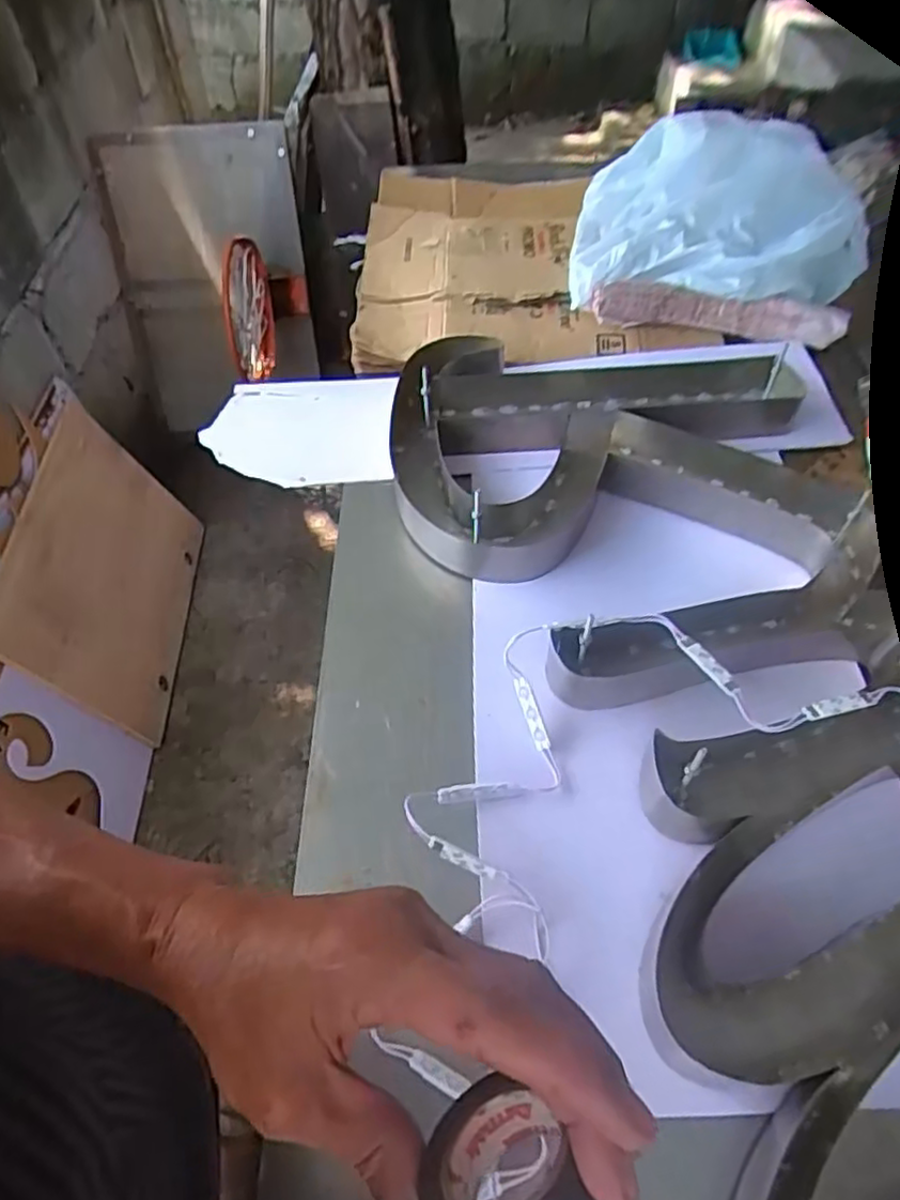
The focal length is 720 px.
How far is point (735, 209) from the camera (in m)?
0.822
